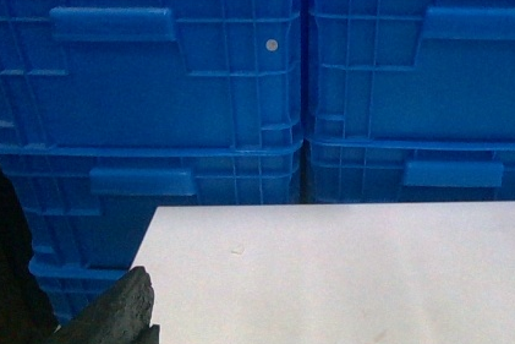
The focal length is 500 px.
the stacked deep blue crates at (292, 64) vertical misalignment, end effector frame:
76 mm down
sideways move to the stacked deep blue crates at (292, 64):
26 mm to the left
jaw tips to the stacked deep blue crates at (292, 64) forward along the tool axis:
378 mm
